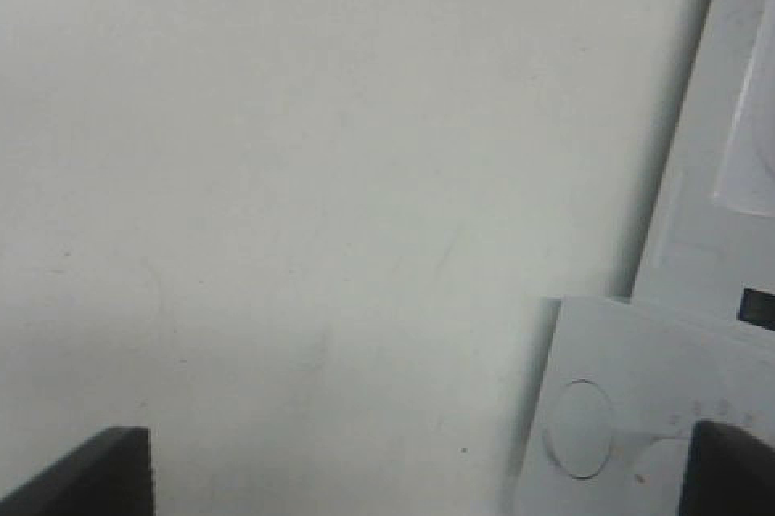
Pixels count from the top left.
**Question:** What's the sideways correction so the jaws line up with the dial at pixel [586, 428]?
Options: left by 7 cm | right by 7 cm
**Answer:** right by 7 cm

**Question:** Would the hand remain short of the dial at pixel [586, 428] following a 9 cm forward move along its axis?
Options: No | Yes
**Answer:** Yes

